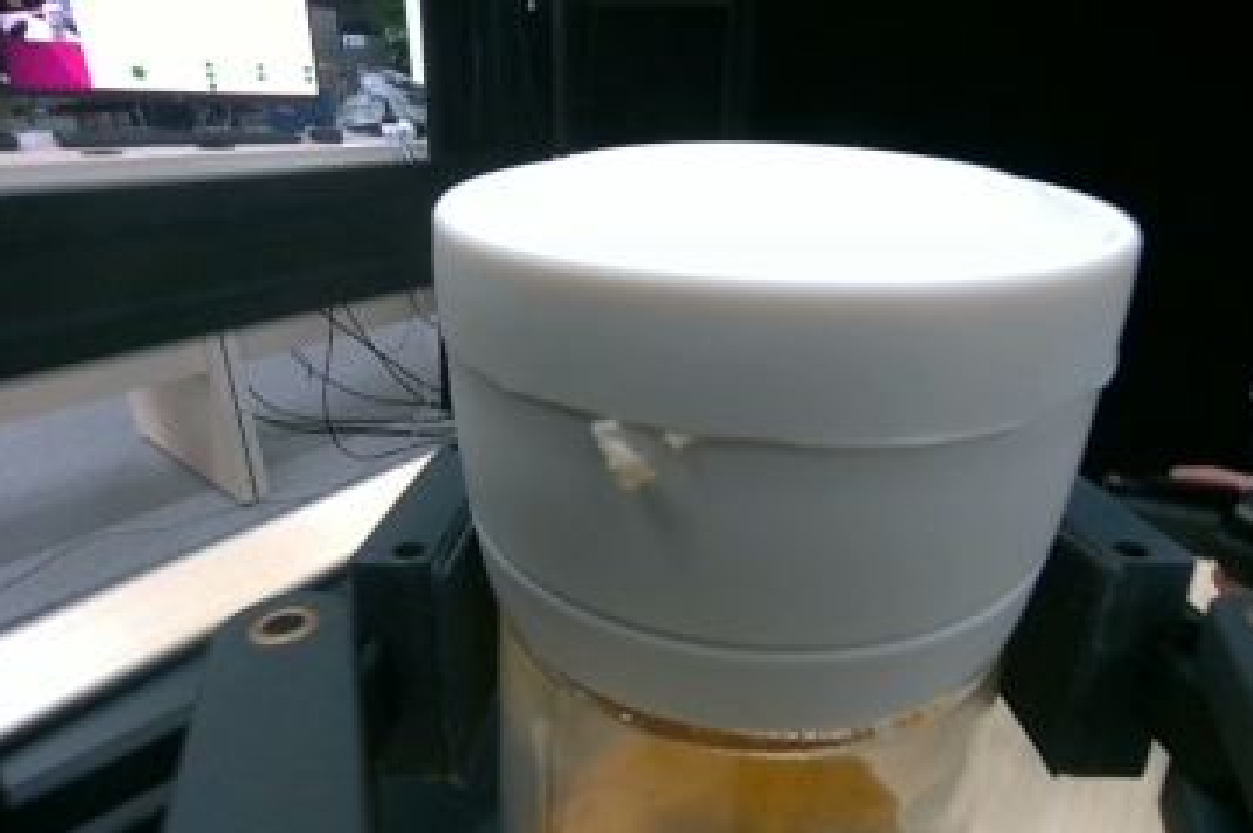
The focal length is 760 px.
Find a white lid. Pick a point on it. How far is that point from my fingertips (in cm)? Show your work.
Where the fingertips would meet: pixel (733, 471), depth: about 11.4 cm
White lid: pixel (677, 267), depth: about 4.5 cm
Ahead = object depth - fingertip depth = 4.5 - 11.4 = -6.9 cm
Right of the fingertips: about -0.9 cm
Down from the fingertips: about -1.6 cm
Straight-line distance = sqrt(ahead^2 + right^2 + down^2) = sqrt((-6.9)^2 + (-0.9)^2 + (-1.6)^2) = 7.1 cm
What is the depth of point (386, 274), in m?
0.37
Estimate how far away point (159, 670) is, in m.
0.36
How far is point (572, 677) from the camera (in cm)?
6.1
